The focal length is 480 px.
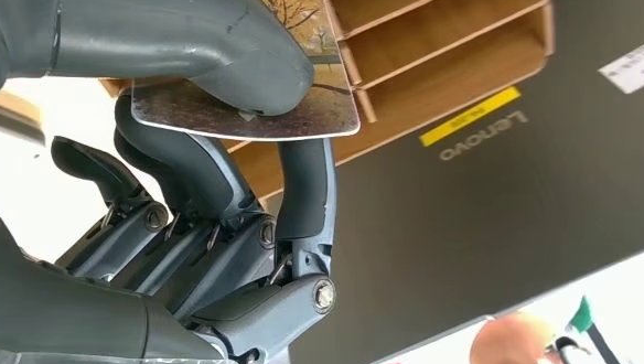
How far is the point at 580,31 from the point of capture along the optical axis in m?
0.345

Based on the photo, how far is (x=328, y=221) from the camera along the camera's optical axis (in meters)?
0.144

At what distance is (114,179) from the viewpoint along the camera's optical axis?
0.553ft

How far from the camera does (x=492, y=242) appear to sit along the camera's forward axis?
0.946 feet

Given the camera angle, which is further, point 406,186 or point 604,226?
point 406,186

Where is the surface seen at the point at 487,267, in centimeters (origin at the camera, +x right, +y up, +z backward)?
(9.6, -5.0, -28.1)

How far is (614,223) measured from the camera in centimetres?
25.8

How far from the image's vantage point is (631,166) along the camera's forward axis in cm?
27.2

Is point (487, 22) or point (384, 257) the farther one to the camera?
point (384, 257)

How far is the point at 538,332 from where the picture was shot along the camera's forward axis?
866 mm

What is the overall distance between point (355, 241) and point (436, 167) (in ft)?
0.253

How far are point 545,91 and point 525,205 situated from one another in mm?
91

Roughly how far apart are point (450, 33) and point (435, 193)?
0.119m

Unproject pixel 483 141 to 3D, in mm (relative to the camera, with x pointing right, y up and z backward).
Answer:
(110, 27, -334)

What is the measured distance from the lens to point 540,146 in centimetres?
30.9

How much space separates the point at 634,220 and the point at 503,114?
0.113m

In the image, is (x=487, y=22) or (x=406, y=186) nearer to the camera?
(x=487, y=22)

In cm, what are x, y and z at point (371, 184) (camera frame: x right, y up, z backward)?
(3.6, -0.2, -36.1)

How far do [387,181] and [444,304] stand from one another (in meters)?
0.107

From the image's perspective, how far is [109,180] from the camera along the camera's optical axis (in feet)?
0.554
